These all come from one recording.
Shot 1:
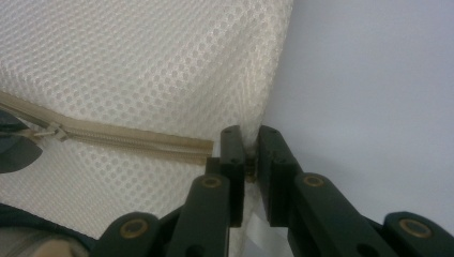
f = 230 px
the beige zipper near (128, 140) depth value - 11.7cm
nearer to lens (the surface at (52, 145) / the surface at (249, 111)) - the surface at (249, 111)
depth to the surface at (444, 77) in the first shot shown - 13.1cm
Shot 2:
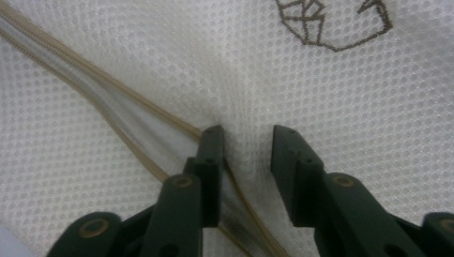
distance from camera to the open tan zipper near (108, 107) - 9.4cm
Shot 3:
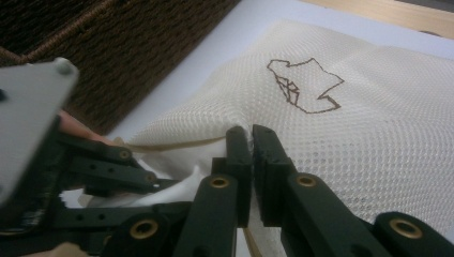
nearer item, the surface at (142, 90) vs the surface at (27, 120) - the surface at (27, 120)
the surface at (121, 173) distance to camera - 13.7cm
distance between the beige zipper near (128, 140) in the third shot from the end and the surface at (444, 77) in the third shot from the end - 17.7cm
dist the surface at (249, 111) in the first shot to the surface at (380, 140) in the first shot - 9.7cm
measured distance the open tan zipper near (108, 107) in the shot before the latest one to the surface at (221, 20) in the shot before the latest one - 5.7cm
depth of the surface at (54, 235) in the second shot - 9.6cm
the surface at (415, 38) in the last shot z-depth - 30.8cm
